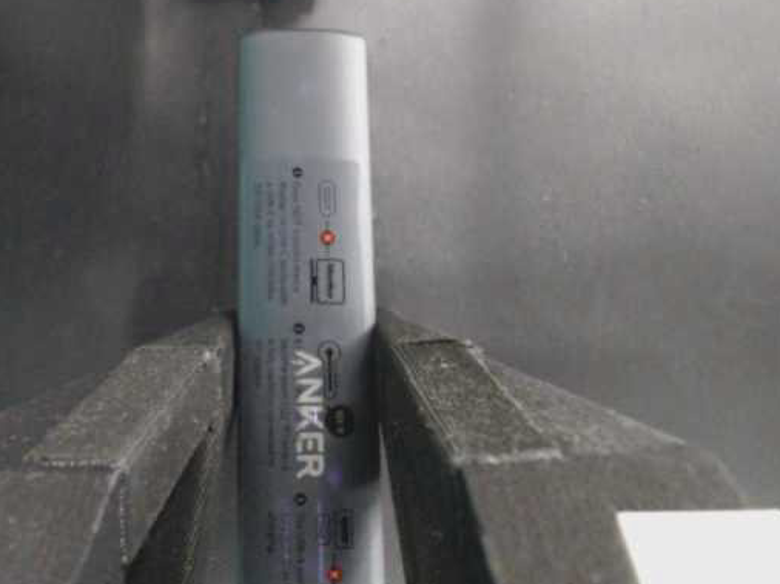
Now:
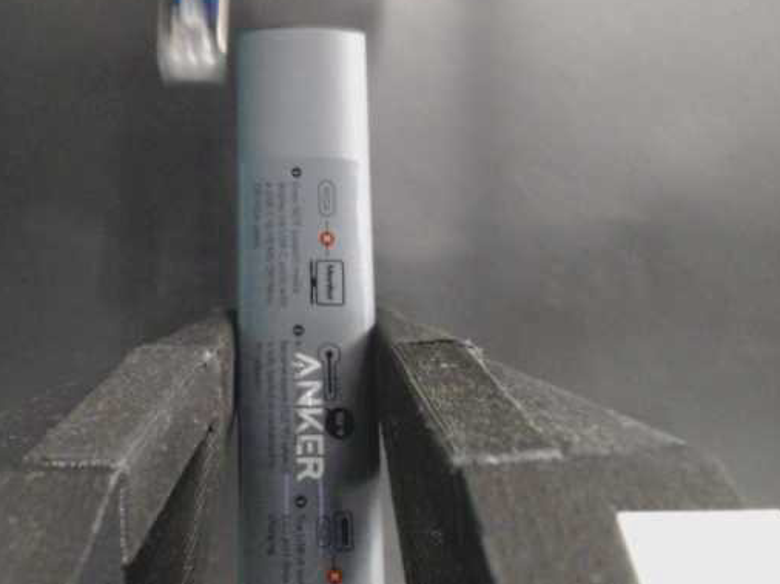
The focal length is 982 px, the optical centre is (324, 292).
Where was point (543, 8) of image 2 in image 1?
out of view
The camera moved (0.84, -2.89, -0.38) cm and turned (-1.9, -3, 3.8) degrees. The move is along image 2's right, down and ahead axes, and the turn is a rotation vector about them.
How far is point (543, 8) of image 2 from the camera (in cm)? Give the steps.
In image 1: out of view, so can't triangulate
Depth ~ 19.6 cm
